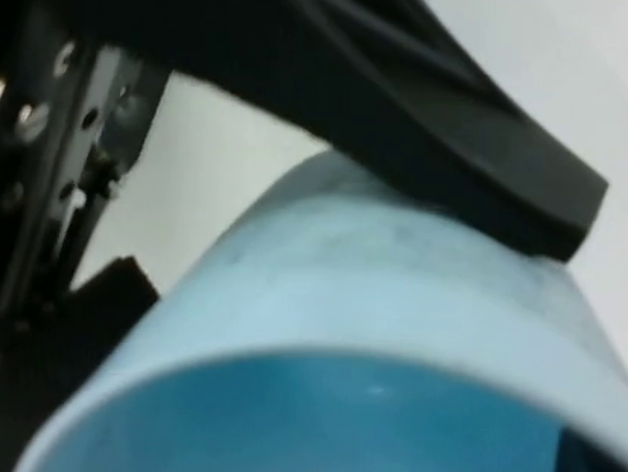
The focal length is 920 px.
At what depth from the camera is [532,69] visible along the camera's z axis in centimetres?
83.0

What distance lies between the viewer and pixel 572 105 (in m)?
0.786

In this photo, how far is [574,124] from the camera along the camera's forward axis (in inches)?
30.76

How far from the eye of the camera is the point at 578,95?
2.564ft

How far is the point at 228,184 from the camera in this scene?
2.579ft

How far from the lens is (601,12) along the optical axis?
77.4cm
